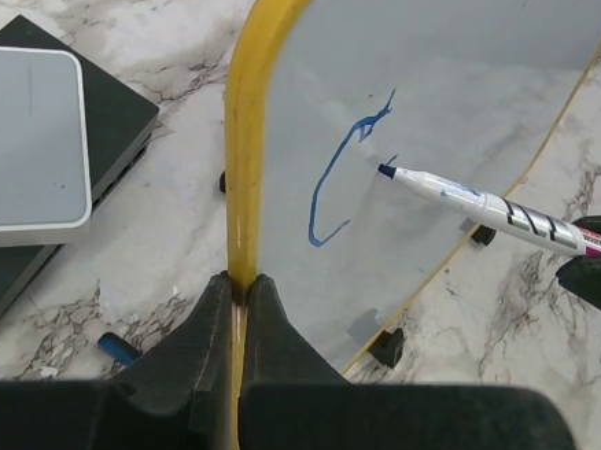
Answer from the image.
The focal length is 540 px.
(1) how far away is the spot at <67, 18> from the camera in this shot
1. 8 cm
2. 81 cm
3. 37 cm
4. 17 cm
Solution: 3.
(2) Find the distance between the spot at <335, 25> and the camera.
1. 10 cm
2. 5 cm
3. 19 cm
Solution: 1.
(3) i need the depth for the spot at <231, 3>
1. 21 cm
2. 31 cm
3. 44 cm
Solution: 3.
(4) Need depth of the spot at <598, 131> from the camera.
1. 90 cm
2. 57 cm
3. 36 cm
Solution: 2.
